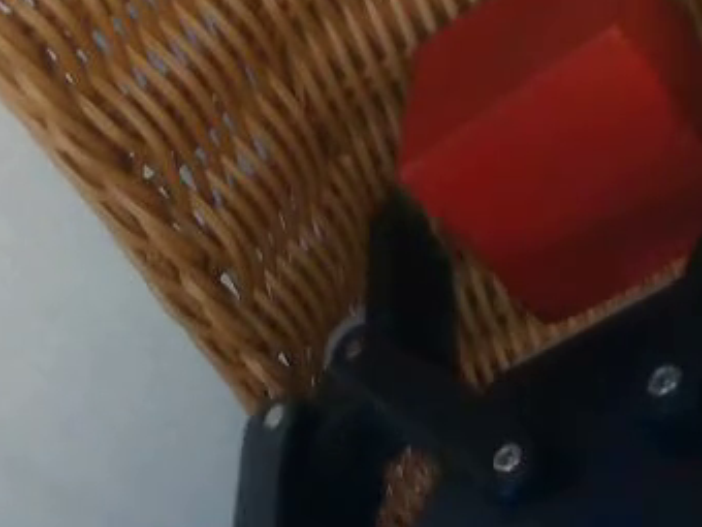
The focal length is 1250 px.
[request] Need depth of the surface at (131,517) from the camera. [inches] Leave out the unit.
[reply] 16.0
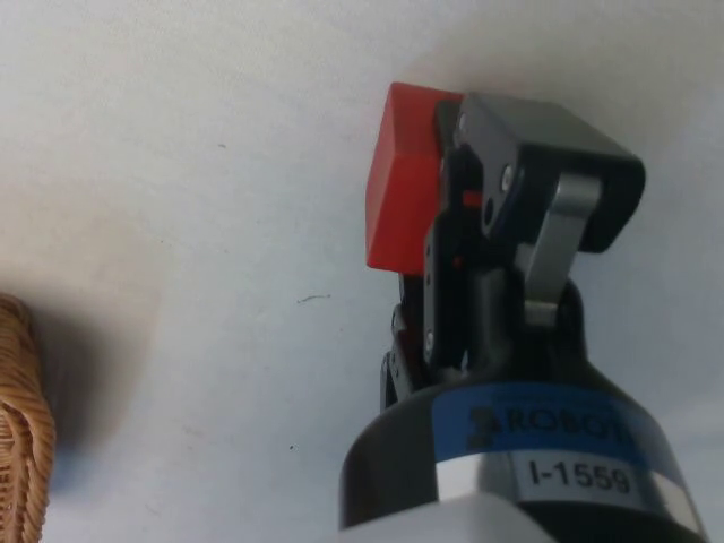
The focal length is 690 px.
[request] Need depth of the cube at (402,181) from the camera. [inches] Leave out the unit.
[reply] 8.6
